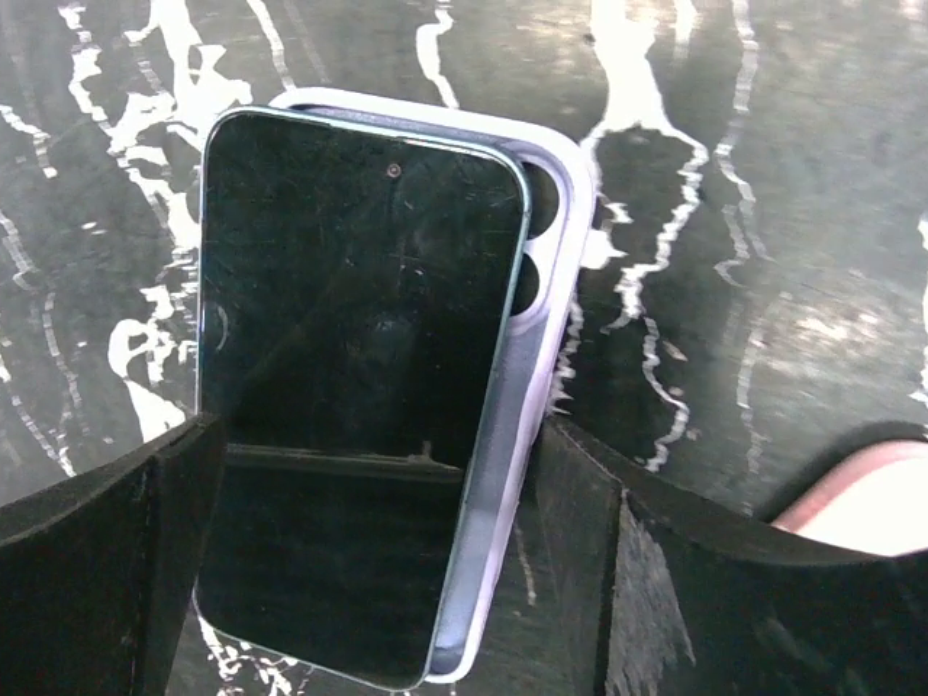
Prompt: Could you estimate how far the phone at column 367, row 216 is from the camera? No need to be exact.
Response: Roughly 121mm

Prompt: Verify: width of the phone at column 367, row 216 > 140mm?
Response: No

